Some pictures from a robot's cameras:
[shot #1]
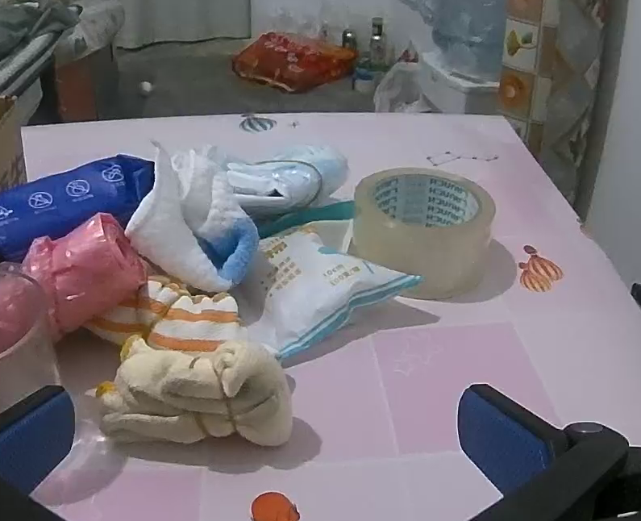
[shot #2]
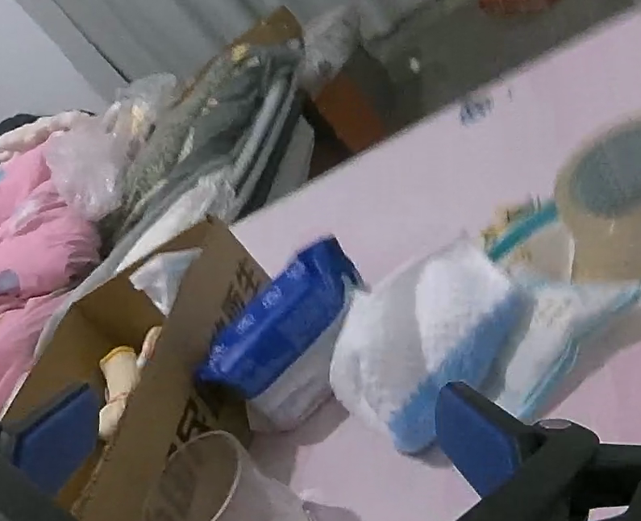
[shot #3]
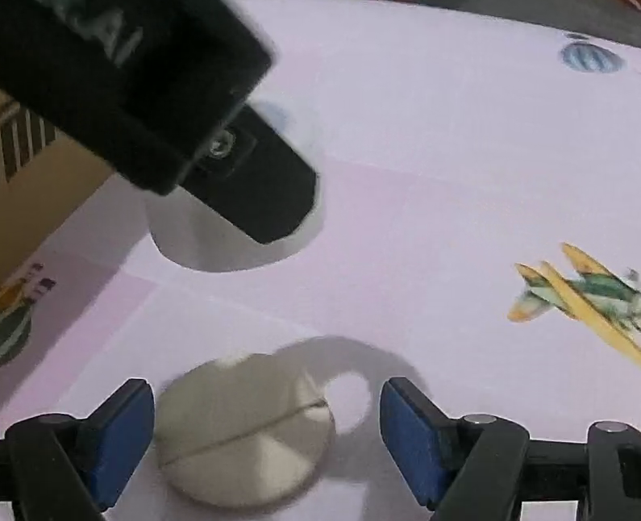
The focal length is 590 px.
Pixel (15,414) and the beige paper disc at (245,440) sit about 8.4 centimeters from each other.
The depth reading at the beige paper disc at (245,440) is 16.7 centimeters.
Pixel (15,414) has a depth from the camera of 18.3 centimeters.
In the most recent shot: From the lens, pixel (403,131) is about 28.8 centimeters away.
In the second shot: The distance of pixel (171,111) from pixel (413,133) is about 63.0 centimeters.
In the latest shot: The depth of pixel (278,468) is 16.0 centimeters.
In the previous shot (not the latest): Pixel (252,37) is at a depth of 207.2 centimeters.
